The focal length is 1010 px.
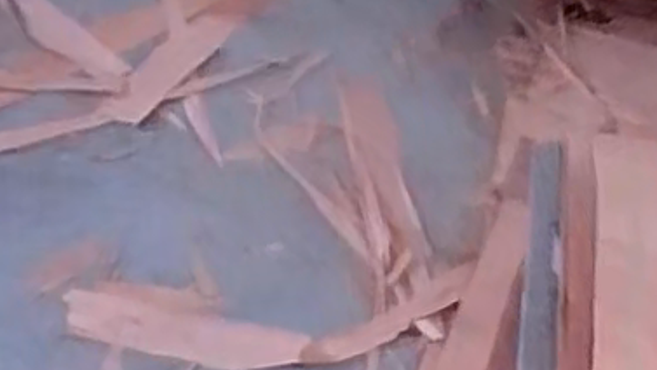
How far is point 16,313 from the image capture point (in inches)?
52.64

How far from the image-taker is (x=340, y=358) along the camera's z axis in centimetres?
129.3

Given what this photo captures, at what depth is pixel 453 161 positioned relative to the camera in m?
1.473

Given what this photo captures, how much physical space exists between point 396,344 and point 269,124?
419mm

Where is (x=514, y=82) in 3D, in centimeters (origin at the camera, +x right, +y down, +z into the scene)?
(31.7, -17.3, 171.9)

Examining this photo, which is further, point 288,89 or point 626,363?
point 288,89

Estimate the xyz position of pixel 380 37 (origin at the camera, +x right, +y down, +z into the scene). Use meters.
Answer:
(0.083, -0.231, 1.600)

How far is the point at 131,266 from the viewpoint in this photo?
1.362m

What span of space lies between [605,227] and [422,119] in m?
1.064

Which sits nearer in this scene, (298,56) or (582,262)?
(582,262)

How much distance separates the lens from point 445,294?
1.333m

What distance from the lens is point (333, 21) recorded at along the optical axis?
5.409ft

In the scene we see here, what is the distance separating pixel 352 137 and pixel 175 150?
0.900 ft

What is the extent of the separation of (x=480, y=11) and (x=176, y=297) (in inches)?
27.41

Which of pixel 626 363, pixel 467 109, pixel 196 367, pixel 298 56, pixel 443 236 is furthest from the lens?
pixel 467 109

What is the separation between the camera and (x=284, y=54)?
5.332ft

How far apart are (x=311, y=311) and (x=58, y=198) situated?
1.376 ft

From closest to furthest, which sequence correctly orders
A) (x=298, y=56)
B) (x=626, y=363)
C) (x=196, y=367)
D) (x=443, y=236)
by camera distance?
(x=626, y=363), (x=196, y=367), (x=443, y=236), (x=298, y=56)

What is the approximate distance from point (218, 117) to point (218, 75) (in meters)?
0.087

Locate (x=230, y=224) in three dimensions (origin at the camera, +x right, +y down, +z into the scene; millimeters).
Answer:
(-139, 56, 1432)

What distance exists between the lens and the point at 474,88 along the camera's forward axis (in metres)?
1.749

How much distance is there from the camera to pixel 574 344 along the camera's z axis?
399 mm

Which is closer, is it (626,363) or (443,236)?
(626,363)
